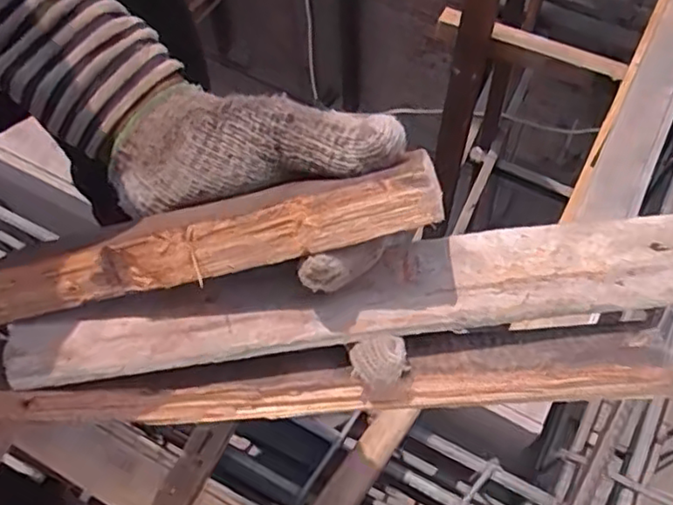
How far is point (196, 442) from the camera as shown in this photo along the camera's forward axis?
680mm

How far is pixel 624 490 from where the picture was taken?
0.675m

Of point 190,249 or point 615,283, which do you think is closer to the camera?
point 190,249

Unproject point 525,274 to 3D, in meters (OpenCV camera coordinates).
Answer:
(0.085, 0.010, 0.288)

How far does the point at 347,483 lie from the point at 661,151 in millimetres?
705

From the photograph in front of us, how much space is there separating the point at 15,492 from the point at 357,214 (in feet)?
3.059

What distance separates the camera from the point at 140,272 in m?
0.261

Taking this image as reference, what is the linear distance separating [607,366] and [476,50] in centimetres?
146.7

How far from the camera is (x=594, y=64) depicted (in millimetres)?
1483

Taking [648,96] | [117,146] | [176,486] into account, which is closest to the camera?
[117,146]

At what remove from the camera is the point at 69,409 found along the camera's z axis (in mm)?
299

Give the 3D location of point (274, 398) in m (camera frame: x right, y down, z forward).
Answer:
(-0.027, 0.065, 0.295)

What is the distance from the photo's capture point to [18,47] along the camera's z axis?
0.302 m

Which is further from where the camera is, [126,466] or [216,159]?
[126,466]

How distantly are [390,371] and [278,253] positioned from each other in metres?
0.069

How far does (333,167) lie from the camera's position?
0.832 ft

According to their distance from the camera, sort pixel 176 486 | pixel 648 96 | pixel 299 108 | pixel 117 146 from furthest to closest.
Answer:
pixel 648 96, pixel 176 486, pixel 117 146, pixel 299 108

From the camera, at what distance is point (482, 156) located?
287.1cm

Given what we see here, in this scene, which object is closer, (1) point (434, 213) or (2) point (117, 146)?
(1) point (434, 213)

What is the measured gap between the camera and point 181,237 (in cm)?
25.4

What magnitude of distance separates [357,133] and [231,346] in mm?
104

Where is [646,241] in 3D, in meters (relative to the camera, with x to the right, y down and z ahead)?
(0.149, -0.005, 0.303)

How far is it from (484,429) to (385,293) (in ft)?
1.583
